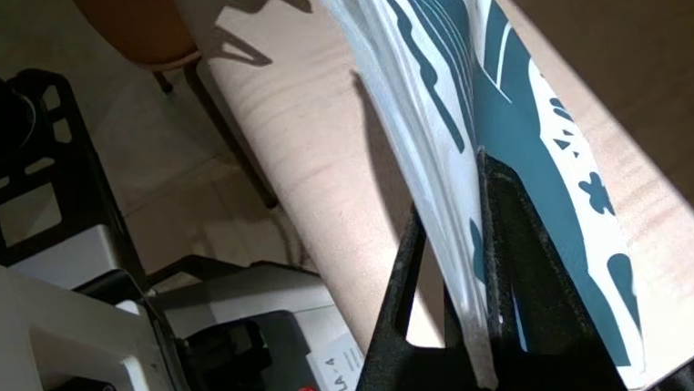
Q: What's the distance from my viewpoint to pixel <198, 159>?
A: 132.9 centimeters
Q: What's the distance from my viewpoint to pixel <66, 348>?
A: 43.9 centimeters
Q: What's the distance from my viewpoint to pixel <656, 218>?
A: 32.9 centimeters
Q: What's the distance from my viewpoint to pixel <133, 344>?
A: 51.9 centimeters
